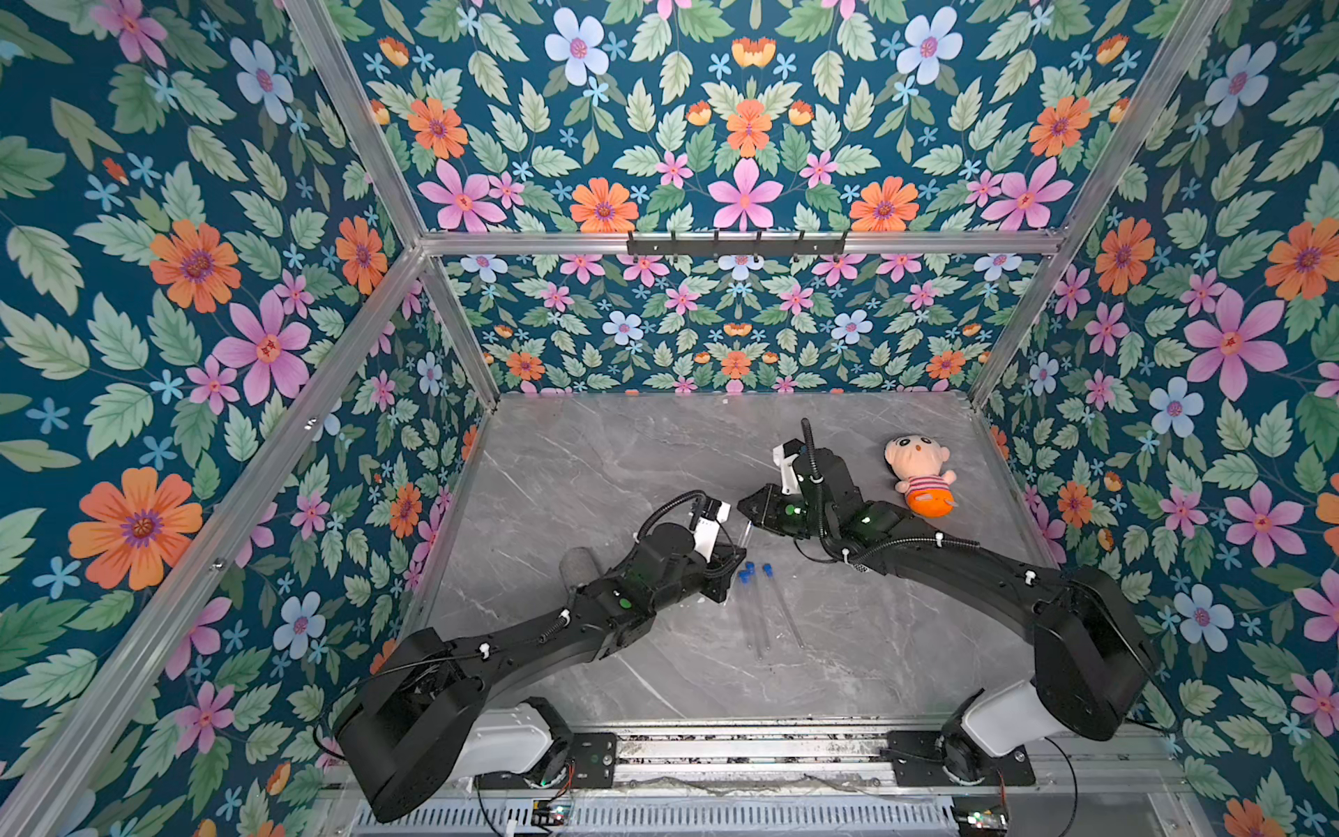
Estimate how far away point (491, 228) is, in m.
0.94
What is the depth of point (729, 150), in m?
0.84
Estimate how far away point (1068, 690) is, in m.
0.45
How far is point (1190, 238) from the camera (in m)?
0.73
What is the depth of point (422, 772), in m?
0.42
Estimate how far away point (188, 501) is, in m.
0.56
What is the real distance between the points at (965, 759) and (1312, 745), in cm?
37.5
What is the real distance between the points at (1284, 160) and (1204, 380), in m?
0.27
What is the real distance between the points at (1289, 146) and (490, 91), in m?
1.04
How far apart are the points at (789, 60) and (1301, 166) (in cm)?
63.0
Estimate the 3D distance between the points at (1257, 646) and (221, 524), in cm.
124.1
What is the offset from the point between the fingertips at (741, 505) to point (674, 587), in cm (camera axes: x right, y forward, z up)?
-10.0, -16.0, -9.1
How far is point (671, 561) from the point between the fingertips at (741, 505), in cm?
24.2
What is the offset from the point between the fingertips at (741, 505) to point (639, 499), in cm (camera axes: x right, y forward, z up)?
-19.8, 20.4, -1.3
